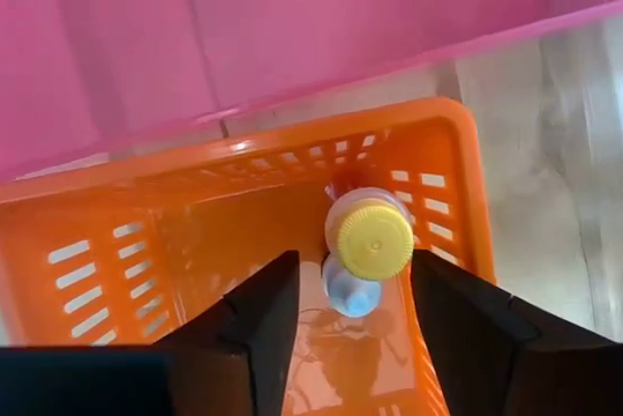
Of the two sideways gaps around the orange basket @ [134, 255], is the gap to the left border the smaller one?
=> yes
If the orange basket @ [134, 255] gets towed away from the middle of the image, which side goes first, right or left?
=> left
